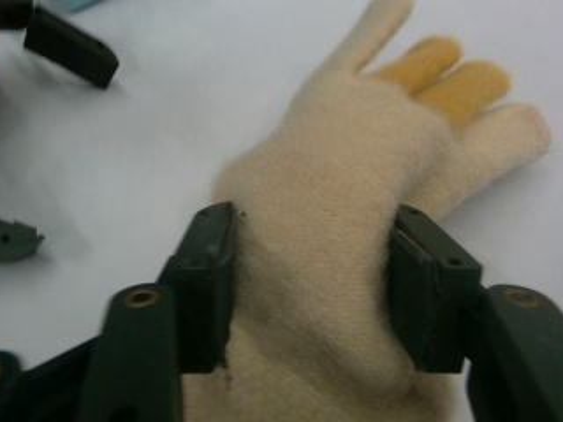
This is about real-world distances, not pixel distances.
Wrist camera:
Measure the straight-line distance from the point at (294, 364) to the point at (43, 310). 10.5 cm.
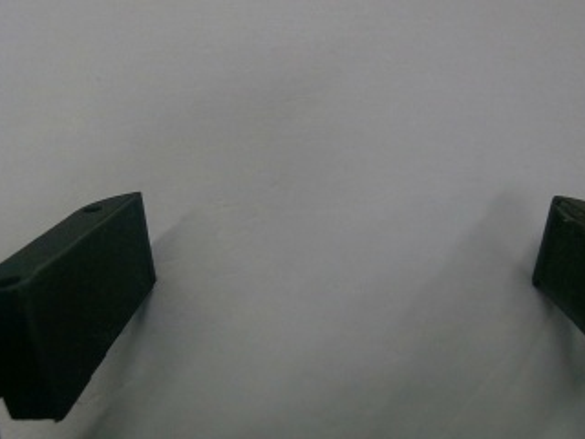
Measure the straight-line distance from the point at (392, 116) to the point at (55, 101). 9.9 cm.
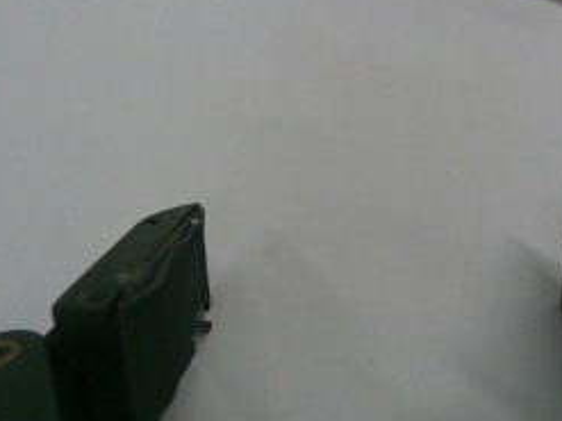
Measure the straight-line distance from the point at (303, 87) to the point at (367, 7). 3.6 cm.
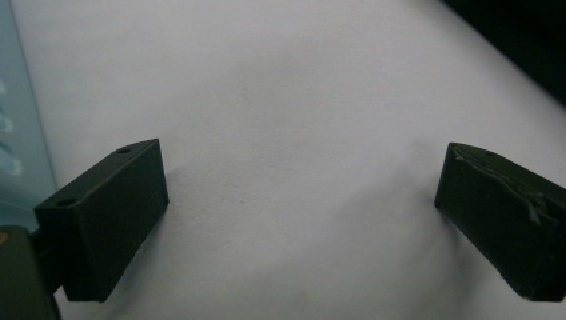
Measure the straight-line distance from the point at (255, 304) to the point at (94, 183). 5.4 cm.
